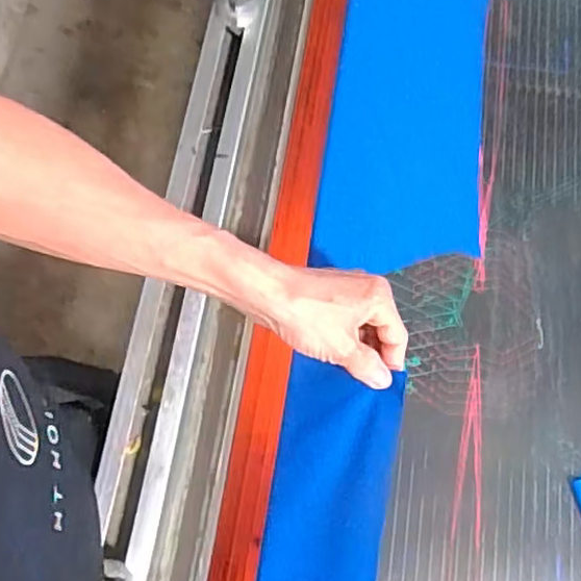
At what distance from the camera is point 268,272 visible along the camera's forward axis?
41.8 cm

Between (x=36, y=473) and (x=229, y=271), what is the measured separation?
160 millimetres

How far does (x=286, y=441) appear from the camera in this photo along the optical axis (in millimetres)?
492

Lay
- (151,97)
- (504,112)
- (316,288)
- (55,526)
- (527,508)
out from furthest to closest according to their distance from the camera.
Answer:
1. (151,97)
2. (504,112)
3. (527,508)
4. (316,288)
5. (55,526)

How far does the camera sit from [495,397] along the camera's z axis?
50.9 centimetres

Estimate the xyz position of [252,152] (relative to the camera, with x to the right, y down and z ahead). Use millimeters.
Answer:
(-31, -123, 595)

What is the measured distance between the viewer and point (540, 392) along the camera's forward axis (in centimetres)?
50.8

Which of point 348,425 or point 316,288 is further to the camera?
point 348,425

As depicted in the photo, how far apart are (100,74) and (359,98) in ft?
3.79

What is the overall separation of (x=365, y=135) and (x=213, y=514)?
1.201ft

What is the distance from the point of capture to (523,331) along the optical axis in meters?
0.53

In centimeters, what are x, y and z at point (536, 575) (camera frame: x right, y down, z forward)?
(18.4, 21.3, 45.3)

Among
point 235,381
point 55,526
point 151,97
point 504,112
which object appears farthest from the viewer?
point 151,97

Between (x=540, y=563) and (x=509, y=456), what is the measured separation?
0.269 feet

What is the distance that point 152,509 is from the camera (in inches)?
18.68

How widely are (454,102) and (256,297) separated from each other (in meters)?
0.33

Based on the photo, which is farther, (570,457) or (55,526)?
(570,457)

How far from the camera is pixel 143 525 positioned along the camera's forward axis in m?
0.47

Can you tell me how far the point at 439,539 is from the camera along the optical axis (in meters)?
0.47

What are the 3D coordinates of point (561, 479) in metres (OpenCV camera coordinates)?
(0.214, 0.150, 0.479)

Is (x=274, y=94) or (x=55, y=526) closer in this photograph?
(x=55, y=526)

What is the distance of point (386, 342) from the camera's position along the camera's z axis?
467 millimetres

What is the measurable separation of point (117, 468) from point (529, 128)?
1.512 ft
